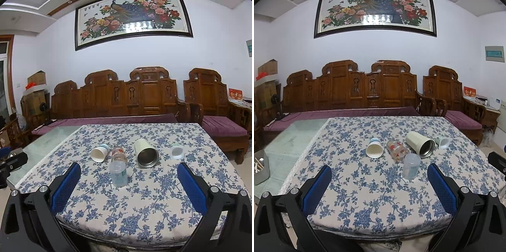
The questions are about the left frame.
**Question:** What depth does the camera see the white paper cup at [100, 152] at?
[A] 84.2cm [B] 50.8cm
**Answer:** [B] 50.8cm

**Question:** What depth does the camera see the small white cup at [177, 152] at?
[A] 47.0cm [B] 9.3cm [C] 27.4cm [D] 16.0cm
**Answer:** [A] 47.0cm

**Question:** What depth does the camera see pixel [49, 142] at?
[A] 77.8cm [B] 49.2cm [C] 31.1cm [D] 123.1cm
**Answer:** [A] 77.8cm

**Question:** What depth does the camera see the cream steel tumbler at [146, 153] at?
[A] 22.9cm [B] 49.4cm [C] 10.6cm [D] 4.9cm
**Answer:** [B] 49.4cm

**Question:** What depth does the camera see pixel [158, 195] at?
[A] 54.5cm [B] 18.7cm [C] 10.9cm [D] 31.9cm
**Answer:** [D] 31.9cm

